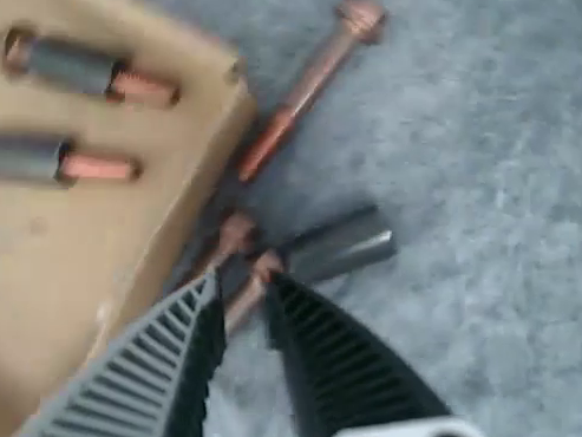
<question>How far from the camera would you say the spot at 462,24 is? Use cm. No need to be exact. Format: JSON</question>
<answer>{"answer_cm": 18}</answer>
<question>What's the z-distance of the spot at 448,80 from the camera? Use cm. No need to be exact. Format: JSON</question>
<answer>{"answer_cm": 18}</answer>
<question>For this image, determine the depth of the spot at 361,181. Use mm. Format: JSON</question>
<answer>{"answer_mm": 187}</answer>
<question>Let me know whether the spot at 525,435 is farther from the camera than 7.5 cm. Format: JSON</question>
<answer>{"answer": true}</answer>
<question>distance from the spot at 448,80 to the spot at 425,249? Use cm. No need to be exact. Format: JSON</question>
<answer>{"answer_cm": 6}</answer>
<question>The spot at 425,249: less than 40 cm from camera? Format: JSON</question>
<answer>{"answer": true}</answer>
